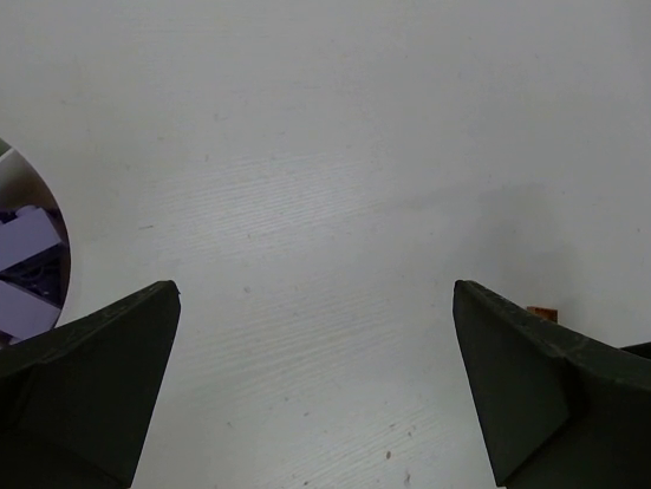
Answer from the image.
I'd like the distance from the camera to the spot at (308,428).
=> 34.4 centimeters.
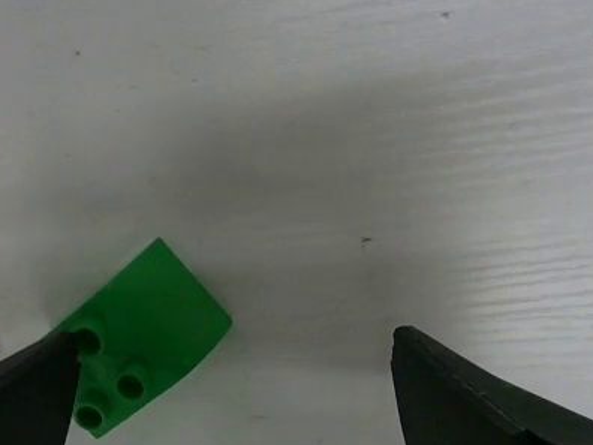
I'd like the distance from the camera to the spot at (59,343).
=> 13.0 centimeters.
